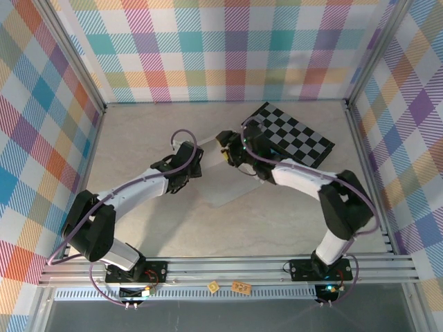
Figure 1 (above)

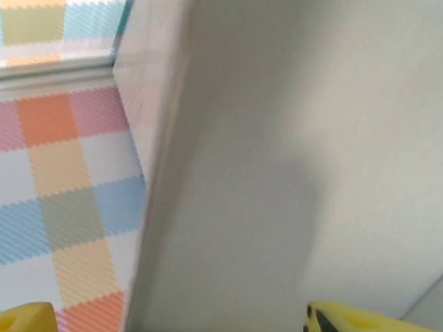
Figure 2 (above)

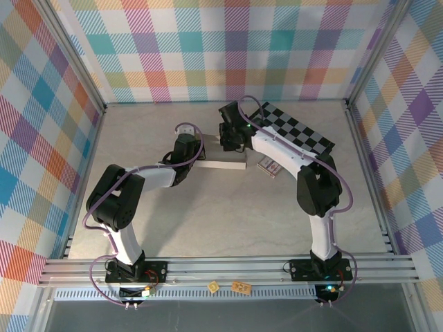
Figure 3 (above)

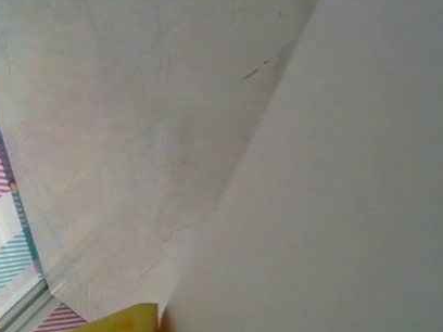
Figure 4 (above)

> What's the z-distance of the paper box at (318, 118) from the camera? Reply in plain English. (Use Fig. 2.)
In camera coordinates, the paper box at (318, 118) has a depth of 0.129 metres.
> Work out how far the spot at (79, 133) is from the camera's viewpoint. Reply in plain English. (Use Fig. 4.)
The z-distance from the camera to the spot at (79, 133) is 0.337 metres.
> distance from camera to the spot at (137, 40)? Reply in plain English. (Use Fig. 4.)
The depth at the spot at (137, 40) is 0.246 metres.
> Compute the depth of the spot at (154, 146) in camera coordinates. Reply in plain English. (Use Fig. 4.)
The depth at the spot at (154, 146) is 0.295 metres.
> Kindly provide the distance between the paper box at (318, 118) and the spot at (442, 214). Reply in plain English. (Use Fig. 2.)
Taking depth into account, the paper box at (318, 118) and the spot at (442, 214) are 0.069 metres apart.
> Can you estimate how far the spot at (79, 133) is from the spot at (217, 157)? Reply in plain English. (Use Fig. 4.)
Straight-line distance, the spot at (217, 157) to the spot at (79, 133): 0.134 metres.
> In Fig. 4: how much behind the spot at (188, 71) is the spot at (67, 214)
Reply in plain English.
Measured from the camera, the spot at (67, 214) sits behind the spot at (188, 71) by 0.200 metres.
